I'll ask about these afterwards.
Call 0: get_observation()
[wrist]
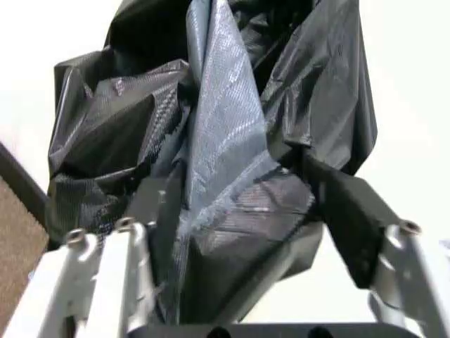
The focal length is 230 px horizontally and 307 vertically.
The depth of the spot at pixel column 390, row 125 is 0.26 m.
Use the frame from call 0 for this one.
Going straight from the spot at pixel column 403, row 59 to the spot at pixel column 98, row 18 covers 0.41 m.
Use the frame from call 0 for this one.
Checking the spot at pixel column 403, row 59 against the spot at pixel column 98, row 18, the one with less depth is the spot at pixel column 403, row 59.
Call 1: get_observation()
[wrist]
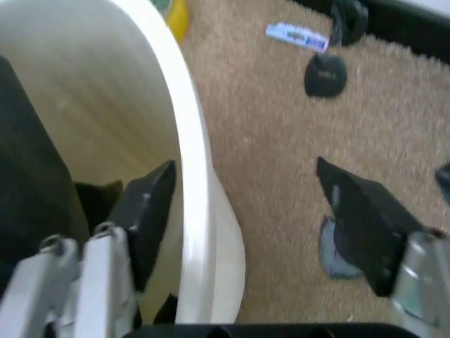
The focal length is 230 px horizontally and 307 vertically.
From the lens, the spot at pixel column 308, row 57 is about 0.38 m away.
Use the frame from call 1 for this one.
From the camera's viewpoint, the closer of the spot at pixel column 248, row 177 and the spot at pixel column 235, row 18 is the spot at pixel column 248, row 177.
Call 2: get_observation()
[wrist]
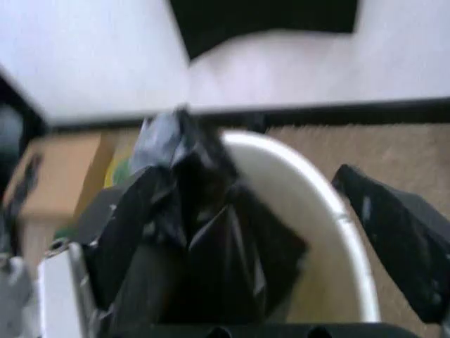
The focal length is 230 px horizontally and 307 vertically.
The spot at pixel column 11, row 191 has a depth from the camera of 0.66 m.
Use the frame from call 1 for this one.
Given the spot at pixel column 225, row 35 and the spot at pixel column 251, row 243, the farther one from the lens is the spot at pixel column 225, row 35.
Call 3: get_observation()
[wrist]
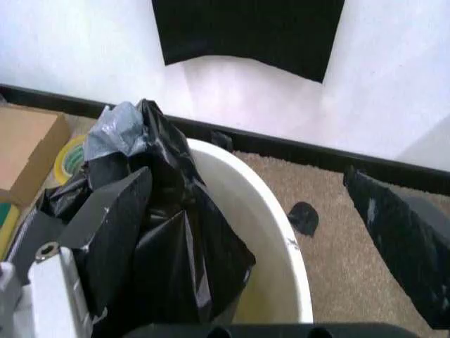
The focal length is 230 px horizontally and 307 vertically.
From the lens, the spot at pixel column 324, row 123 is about 0.49 m away.
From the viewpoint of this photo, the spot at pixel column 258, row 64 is 0.45 m away.
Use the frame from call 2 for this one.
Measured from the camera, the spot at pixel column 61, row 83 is 0.65 m away.
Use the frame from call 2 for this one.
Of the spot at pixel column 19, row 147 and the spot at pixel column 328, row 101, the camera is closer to the spot at pixel column 328, row 101.
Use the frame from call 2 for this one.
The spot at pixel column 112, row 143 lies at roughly 0.71 m from the camera.
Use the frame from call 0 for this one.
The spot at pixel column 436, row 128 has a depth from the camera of 0.25 m.
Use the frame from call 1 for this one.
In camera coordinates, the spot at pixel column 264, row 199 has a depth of 0.35 m.
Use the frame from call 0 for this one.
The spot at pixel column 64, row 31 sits 0.37 m from the camera.
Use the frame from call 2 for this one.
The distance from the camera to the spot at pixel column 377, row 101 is 0.48 m.
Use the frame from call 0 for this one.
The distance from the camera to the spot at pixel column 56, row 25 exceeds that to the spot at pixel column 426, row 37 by 0.13 m.
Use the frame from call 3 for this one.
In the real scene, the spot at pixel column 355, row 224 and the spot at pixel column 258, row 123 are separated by 0.27 m, point to point.
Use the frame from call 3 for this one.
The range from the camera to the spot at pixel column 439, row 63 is 0.36 m.
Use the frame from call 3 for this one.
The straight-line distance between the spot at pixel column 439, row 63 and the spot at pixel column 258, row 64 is 0.29 m.
